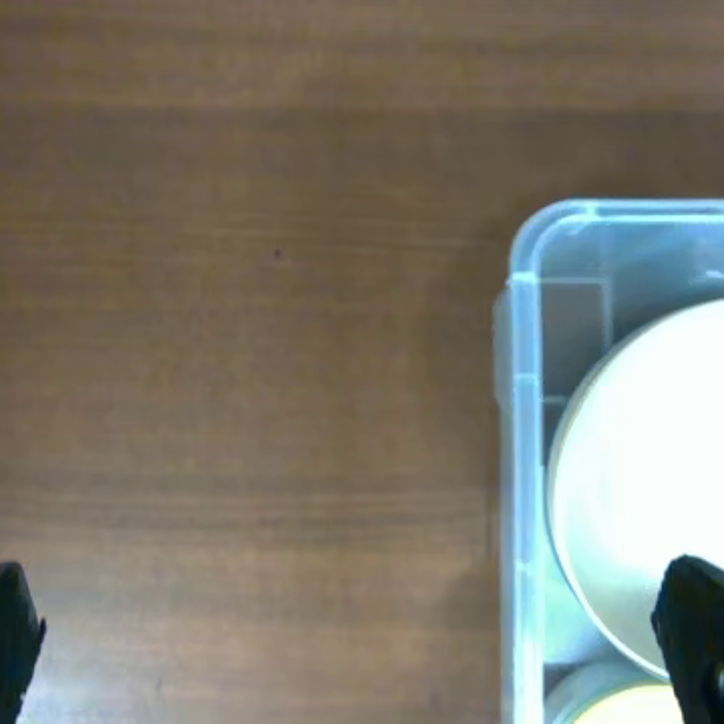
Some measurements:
what's the forward distance to the container located at (618,260) from the fingertips along the approach axis
No need to be exact.
Answer: 27 cm.
How far is the container located at (618,260) laterally from where the fingertips are? No need to be exact.
Answer: 14 cm to the right.
